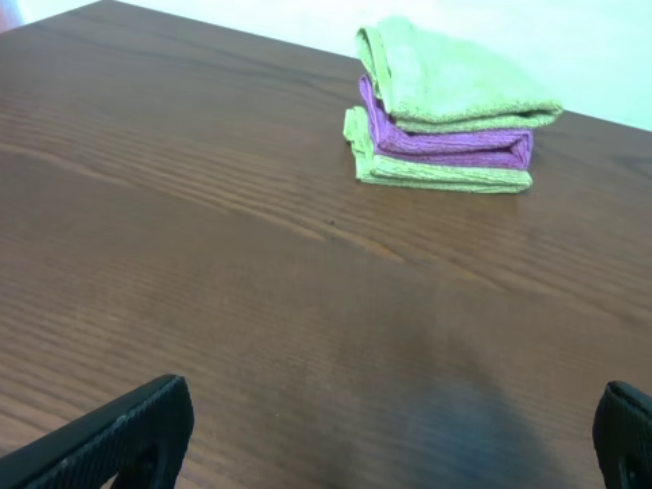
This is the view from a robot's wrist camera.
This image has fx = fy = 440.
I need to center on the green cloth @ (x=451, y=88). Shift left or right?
Right.
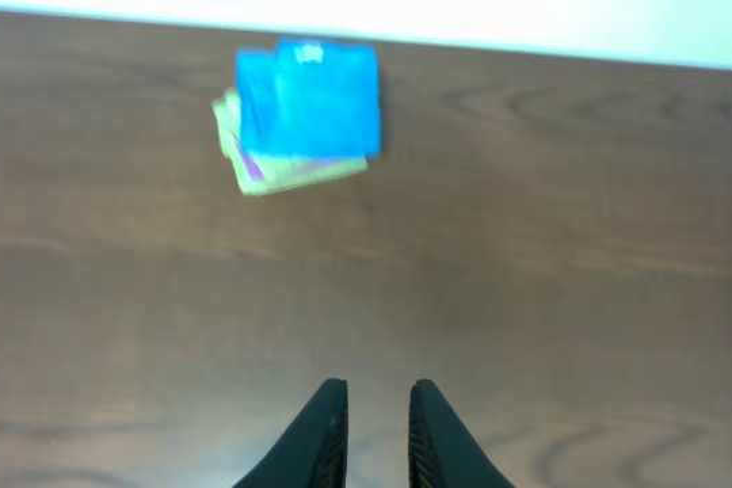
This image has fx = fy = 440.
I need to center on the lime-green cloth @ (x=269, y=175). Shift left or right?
Left.
